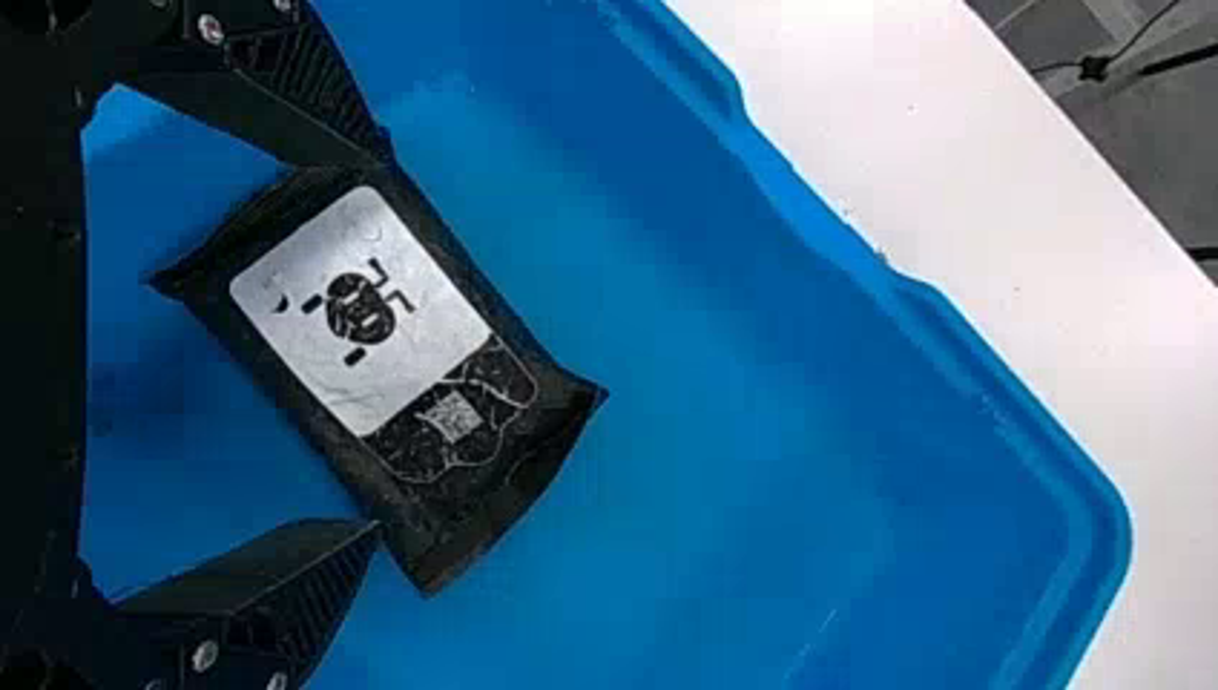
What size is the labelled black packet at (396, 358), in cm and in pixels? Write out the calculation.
Real size ≈ 13.5 cm
Edges: (257, 198), (527, 507)
Apparent size = √((527 − 257)² + (507 − 198)²) = 410 px
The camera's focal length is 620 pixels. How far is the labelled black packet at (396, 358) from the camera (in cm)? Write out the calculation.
Depth = focal length × real size / apparent size = 620 × 13.5 / 410 = 20.4 cm
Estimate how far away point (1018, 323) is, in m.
0.301
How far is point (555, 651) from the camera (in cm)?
22.6
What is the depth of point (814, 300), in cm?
21.9
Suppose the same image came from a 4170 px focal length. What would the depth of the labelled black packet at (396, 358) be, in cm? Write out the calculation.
Depth = focal length × real size / apparent size = 4170 × 13.5 / 410 = 137.3 cm
